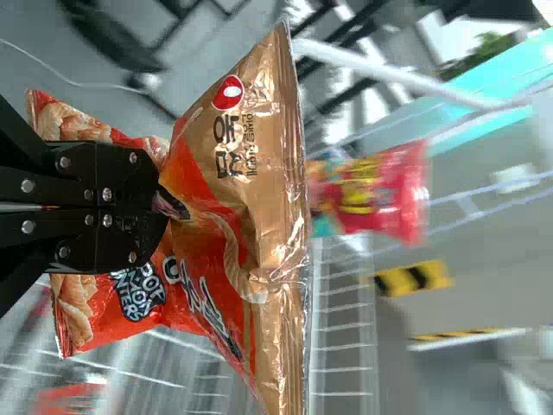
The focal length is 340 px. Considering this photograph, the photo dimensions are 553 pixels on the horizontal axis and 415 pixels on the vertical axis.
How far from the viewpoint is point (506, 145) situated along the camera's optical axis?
1558 mm

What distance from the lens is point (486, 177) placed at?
5.051 ft

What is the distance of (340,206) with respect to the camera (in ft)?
1.538

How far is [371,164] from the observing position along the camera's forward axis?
48.6 centimetres

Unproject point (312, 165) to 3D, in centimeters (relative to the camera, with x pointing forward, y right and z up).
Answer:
(55.7, 5.2, 6.5)

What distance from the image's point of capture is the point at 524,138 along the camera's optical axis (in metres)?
1.511

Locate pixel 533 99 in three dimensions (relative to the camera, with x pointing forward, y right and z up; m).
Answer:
(0.438, 0.329, 0.138)

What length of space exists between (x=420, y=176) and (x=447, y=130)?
106 mm

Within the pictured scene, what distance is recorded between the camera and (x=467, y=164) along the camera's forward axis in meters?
1.649

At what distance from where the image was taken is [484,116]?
476 millimetres

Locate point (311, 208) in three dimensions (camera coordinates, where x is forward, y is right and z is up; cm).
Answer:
(50.9, 4.6, -0.5)

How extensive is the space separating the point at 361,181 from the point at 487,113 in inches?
8.07

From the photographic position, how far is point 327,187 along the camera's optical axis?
0.478 metres

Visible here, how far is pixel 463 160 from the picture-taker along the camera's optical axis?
5.519 ft
